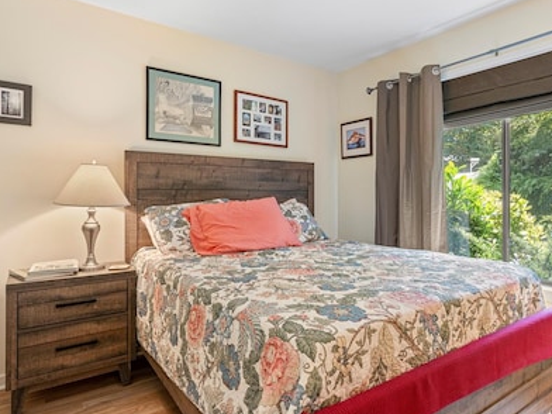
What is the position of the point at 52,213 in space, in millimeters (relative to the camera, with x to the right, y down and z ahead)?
(-1351, 38, 2497)

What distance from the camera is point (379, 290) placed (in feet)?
4.48

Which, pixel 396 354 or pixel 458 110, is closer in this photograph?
pixel 396 354

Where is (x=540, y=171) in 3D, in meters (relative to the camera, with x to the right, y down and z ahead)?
(1.70, -0.23, 2.27)

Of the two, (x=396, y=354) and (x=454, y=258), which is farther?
(x=454, y=258)

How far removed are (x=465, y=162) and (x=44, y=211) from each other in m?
2.85

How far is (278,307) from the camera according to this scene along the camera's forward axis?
120 cm

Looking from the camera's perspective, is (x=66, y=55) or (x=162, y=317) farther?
(x=66, y=55)

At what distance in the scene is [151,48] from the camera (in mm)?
2800

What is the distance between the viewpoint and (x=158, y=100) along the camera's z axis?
2.82 metres

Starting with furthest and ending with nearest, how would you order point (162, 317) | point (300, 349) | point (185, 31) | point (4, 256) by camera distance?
point (185, 31) > point (4, 256) > point (162, 317) > point (300, 349)

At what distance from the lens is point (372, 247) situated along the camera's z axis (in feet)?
8.31

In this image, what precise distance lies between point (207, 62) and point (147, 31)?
0.46 metres

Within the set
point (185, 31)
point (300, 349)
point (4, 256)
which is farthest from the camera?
point (185, 31)

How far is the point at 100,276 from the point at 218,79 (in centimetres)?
172

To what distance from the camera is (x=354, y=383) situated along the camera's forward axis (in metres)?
1.03

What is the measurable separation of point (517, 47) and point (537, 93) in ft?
1.12

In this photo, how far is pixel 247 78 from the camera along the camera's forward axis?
321 cm

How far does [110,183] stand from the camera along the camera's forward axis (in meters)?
2.30

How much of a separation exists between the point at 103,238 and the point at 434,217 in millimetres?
2292

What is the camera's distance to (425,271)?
1.70 metres

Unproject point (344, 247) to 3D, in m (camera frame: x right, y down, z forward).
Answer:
(0.48, 0.27, 2.54)

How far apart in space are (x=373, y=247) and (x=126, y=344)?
162cm
